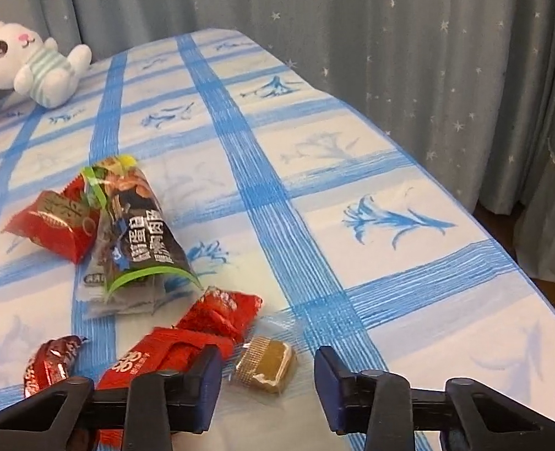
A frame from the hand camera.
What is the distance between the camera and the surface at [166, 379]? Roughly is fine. Around 3 inches
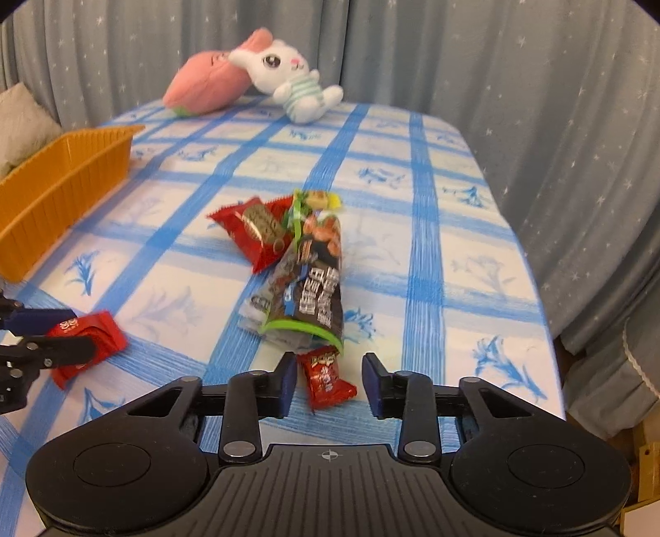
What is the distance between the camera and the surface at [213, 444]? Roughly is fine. Around 5 inches
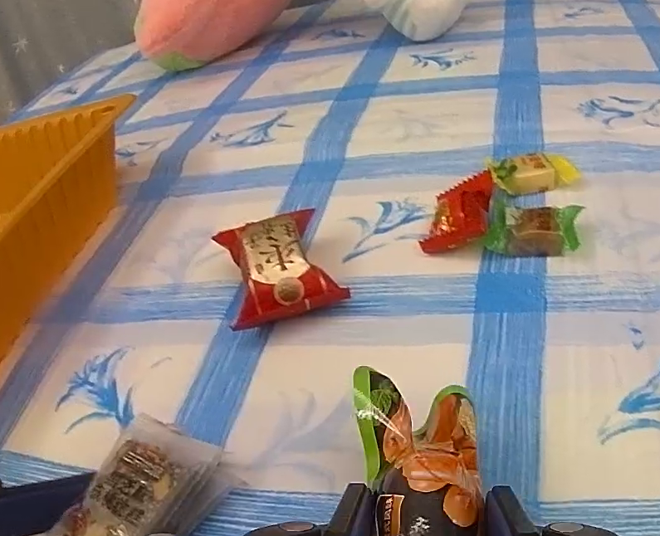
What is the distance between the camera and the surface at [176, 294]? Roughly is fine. Around 12 inches
